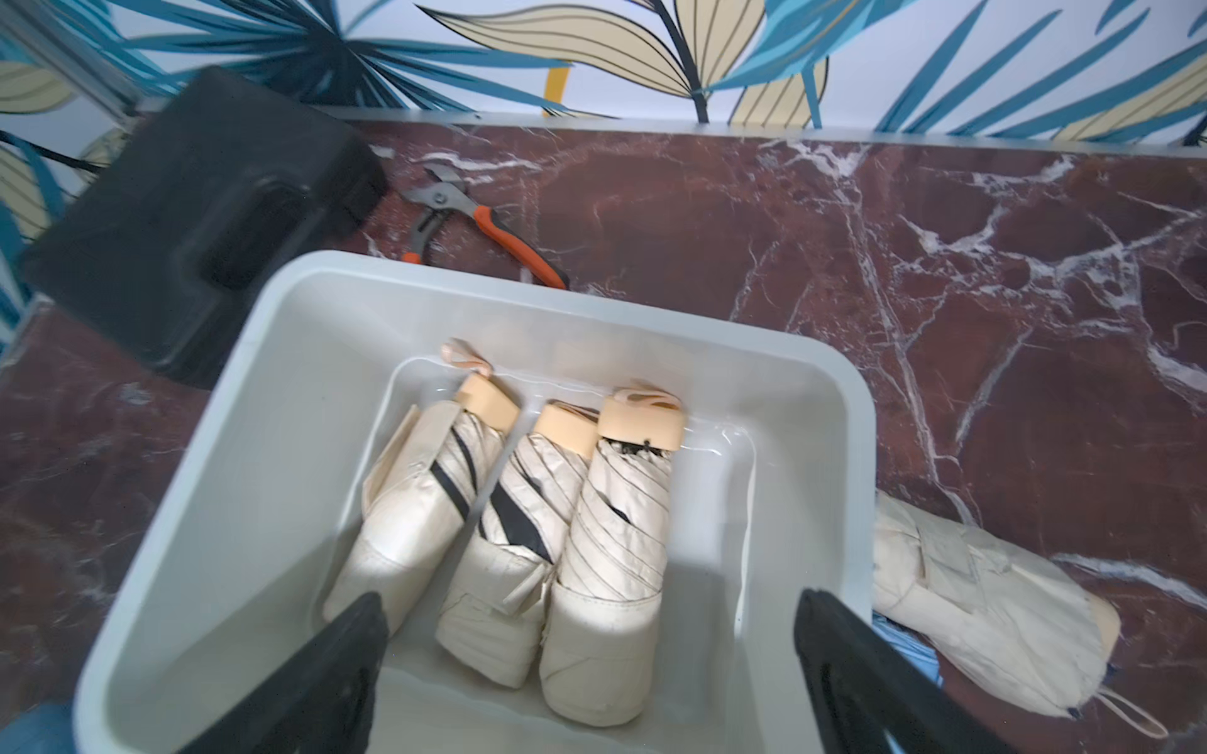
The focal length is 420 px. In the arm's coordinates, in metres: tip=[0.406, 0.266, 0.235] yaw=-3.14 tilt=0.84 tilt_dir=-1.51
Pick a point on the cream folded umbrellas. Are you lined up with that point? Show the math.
Cream folded umbrellas: pixel (613, 521)
Going straight down, the gripper lands at: (610, 574)
Offset right in the image ≈ 0.002 m
Offset up in the image ≈ 0.027 m
Image right, in the arm's axes = (cos(yaw), sin(yaw)) = (cos(-3.14), sin(-3.14)) = (-1.000, -0.002)
Image up, in the arm's axes = (-sin(yaw), cos(yaw)) = (0.002, -1.000)
Move = offset right × image right + offset up × image up = 0.002 × (-1.000, -0.002) + 0.027 × (0.002, -1.000) = (-0.002, -0.027) m
Goal = tip + move = (0.406, 0.266) + (-0.002, -0.027) = (0.404, 0.239) m
Length of the move = √((-0.002)² + (-0.027)²) = 0.027 m
Lined up (within 0.02 m)? 0.027 ≥ 0.02, so no
